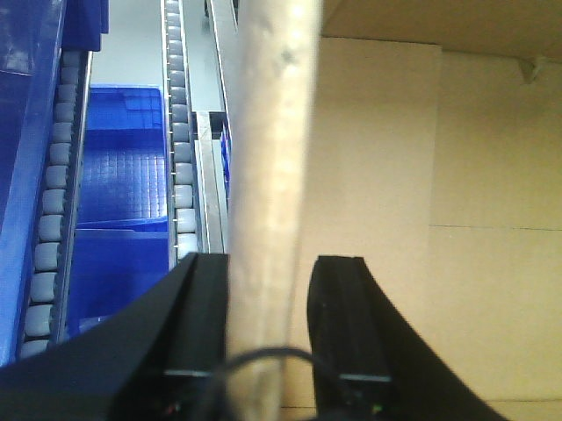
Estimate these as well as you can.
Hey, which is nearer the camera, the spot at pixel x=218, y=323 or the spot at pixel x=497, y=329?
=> spot at pixel x=218, y=323
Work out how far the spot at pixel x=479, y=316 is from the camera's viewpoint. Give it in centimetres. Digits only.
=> 32.9
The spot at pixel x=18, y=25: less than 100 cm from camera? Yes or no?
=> yes
